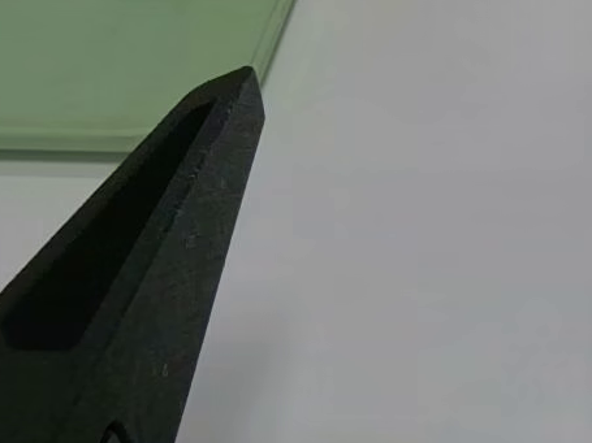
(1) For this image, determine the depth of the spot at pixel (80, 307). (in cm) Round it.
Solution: 9 cm
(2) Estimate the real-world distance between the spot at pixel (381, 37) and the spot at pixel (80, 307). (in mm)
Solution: 238 mm
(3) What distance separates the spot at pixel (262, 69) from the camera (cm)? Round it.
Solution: 30 cm
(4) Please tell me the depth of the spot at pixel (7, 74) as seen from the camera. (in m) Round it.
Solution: 0.32 m
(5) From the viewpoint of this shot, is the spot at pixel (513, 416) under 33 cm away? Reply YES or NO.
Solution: YES
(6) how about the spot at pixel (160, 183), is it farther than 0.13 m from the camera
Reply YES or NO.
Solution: NO
